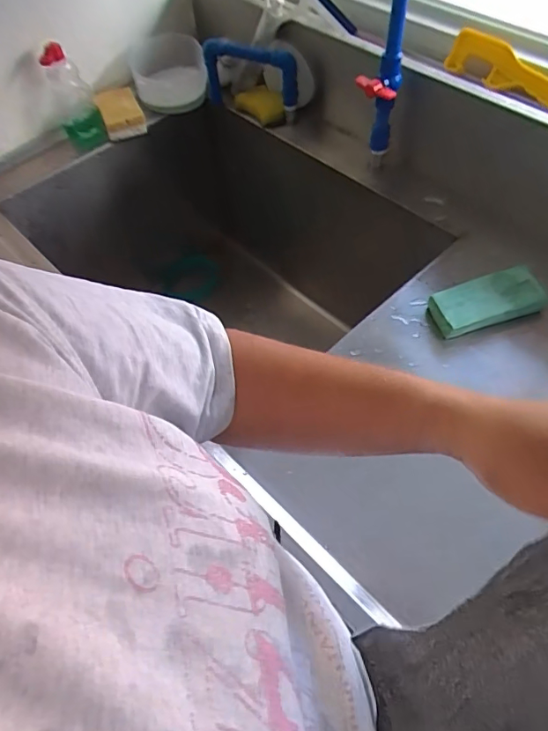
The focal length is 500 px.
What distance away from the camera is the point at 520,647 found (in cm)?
32.6

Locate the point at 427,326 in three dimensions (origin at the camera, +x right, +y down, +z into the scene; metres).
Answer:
(0.206, -0.052, 0.671)

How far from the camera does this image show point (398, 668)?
1.228 ft

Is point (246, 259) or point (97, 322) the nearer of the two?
point (97, 322)

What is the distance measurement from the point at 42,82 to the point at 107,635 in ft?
3.10

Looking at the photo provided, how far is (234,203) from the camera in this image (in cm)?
113.5

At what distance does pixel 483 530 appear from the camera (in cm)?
49.1

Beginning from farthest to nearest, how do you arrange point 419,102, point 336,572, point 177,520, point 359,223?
point 359,223
point 419,102
point 336,572
point 177,520

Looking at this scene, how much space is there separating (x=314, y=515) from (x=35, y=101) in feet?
2.77

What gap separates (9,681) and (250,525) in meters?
0.12

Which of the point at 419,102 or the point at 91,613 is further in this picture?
the point at 419,102

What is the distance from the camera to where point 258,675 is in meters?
0.22

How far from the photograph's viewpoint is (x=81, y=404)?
8.77 inches

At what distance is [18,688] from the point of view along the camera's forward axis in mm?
162

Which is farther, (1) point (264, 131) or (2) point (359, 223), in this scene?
(2) point (359, 223)

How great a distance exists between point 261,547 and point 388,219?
857 mm

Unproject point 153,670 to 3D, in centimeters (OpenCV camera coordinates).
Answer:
(-4.6, 11.6, 19.0)

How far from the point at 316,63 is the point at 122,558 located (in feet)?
2.96

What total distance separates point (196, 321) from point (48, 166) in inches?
27.73

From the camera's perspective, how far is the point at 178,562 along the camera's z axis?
21.9cm

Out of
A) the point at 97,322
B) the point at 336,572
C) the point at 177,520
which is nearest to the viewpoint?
the point at 177,520

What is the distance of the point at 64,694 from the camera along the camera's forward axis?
0.549ft

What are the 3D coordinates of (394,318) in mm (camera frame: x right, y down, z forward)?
(160, -63, 668)
